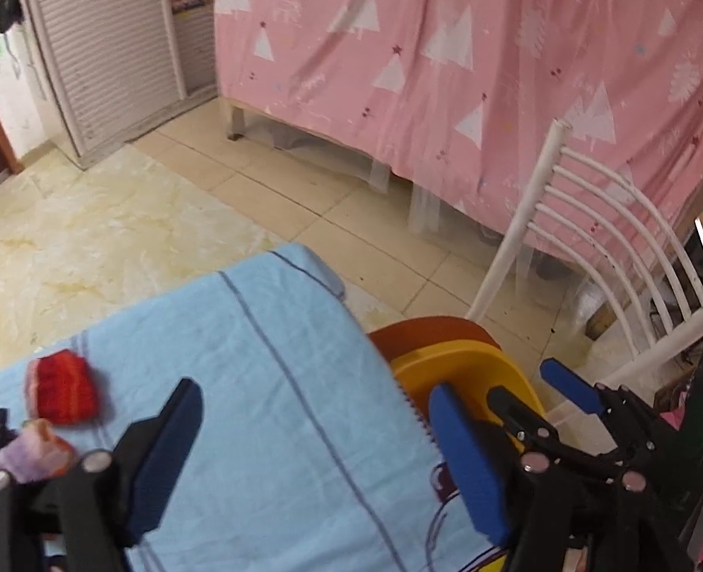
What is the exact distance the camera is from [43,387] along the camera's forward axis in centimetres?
23.3

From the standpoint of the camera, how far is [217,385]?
11.13 inches

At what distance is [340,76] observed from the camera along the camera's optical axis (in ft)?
4.121

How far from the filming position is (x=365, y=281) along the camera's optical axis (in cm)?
132.3

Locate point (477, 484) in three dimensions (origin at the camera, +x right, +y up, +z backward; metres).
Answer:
(0.032, -0.047, -0.079)

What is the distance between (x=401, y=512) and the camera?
0.234 m

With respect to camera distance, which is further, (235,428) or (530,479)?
(235,428)

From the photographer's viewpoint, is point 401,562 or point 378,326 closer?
point 401,562

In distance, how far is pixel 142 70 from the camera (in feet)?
5.274

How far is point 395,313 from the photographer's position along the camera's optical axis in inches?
49.42

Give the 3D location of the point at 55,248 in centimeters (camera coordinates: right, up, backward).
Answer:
(-131.0, 18.1, -129.9)

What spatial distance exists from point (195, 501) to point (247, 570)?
6.4 cm

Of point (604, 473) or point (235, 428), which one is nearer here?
point (604, 473)

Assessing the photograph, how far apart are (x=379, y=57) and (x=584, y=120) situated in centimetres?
72.5

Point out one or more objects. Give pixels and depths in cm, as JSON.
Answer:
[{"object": "light blue tablecloth", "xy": [249, 398], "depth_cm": 27.9}]

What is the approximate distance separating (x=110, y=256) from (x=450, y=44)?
1.481 m

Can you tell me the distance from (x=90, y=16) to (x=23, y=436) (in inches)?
78.77

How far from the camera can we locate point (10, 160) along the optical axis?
155.3 centimetres
